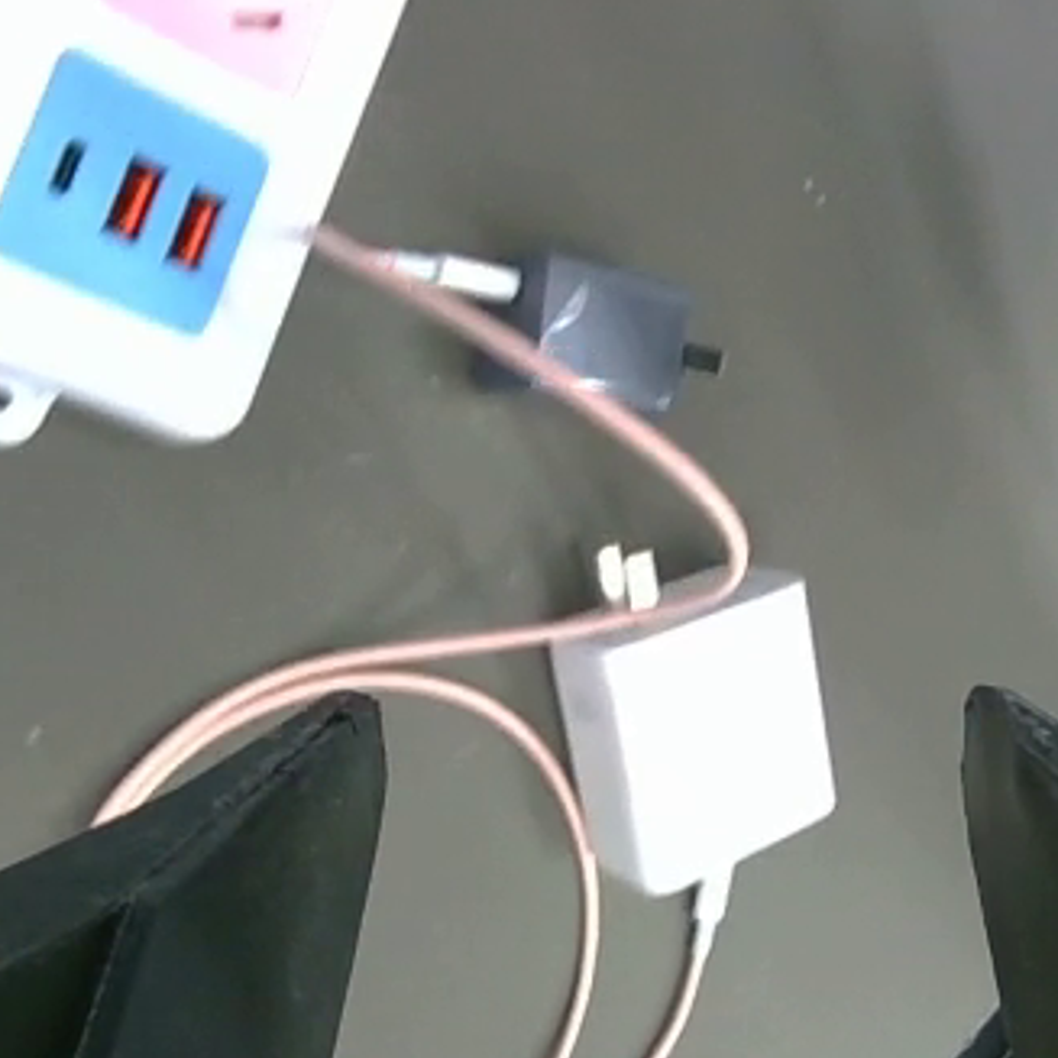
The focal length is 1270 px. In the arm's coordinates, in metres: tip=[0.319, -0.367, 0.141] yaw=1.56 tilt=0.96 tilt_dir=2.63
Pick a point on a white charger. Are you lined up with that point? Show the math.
White charger: at (697, 736)
Going straight down, the gripper lands at: (327, 623)
Offset right in the image ≈ 0.070 m
Offset up in the image ≈ -0.026 m
Image right, in the arm's axes = (cos(yaw), sin(yaw)) = (cos(1.56), sin(1.56)) = (0.011, 1.000)
Image up, in the arm's axes = (-sin(yaw), cos(yaw)) = (-1.000, 0.011)
Move = offset right × image right + offset up × image up = 0.070 × (0.011, 1.000) + (-0.026) × (-1.000, 0.011) = (0.027, 0.070) m
Goal = tip + move = (0.319, -0.367) + (0.027, 0.070) = (0.346, -0.297) m
Length of the move = √(0.027² + 0.070²) = 0.075 m
Lined up (within 0.02 m)? 0.075 ≥ 0.02, so no
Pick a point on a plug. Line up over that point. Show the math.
Plug: at (613, 321)
Going straight down, the gripper lands at: (327, 623)
Offset right in the image ≈ 0.048 m
Offset up in the image ≈ 0.059 m
Image right, in the arm's axes = (cos(yaw), sin(yaw)) = (cos(1.56), sin(1.56)) = (0.011, 1.000)
Image up, in the arm's axes = (-sin(yaw), cos(yaw)) = (-1.000, 0.011)
Move = offset right × image right + offset up × image up = 0.048 × (0.011, 1.000) + 0.059 × (-1.000, 0.011) = (-0.058, 0.049) m
Goal = tip + move = (0.319, -0.367) + (-0.058, 0.049) = (0.261, -0.318) m
Length of the move = √((-0.058)² + 0.049²) = 0.076 m
Lined up before moving (within 0.02 m)? 0.076 ≥ 0.02, so no
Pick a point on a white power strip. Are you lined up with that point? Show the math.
White power strip: at (56, 88)
Going straight down, the gripper lands at: (327, 623)
Offset right in the image ≈ -0.051 m
Offset up in the image ≈ 0.086 m
Image right, in the arm's axes = (cos(yaw), sin(yaw)) = (cos(1.56), sin(1.56)) = (0.011, 1.000)
Image up, in the arm's axes = (-sin(yaw), cos(yaw)) = (-1.000, 0.011)
Move = offset right × image right + offset up × image up = -0.051 × (0.011, 1.000) + 0.086 × (-1.000, 0.011) = (-0.087, -0.050) m
Goal = tip + move = (0.319, -0.367) + (-0.087, -0.050) = (0.232, -0.417) m
Length of the move = √((-0.087)² + (-0.050)²) = 0.100 m
Lined up (within 0.02 m)? 0.100 ≥ 0.02, so no
